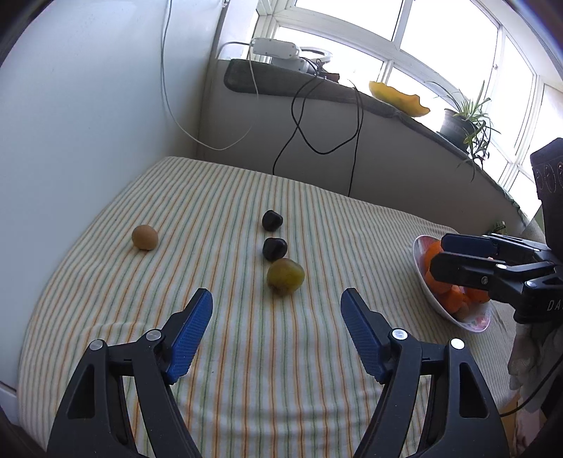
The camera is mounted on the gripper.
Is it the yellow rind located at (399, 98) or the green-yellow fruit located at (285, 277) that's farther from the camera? The yellow rind
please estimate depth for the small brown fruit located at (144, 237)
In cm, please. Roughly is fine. 18 cm
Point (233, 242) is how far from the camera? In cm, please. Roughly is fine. 23 cm
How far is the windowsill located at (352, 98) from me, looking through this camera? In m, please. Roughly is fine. 0.41 m
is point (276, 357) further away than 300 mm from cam No
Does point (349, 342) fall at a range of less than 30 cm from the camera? Yes
